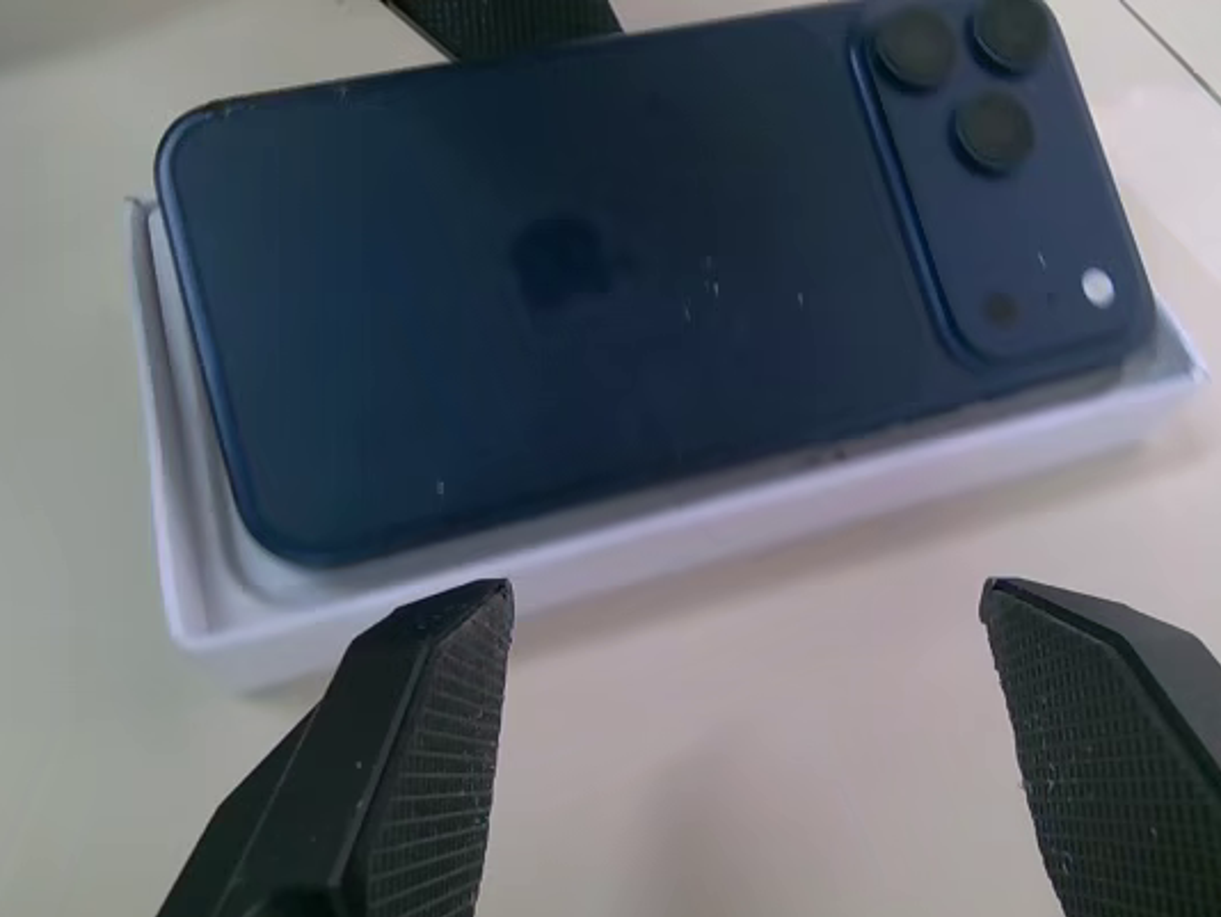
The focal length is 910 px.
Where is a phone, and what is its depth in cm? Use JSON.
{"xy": [536, 284], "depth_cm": 13.8}
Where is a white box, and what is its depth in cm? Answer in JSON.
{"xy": [261, 618], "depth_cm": 13.5}
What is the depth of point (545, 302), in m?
0.138
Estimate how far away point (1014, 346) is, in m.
0.150
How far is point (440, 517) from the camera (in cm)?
13.4
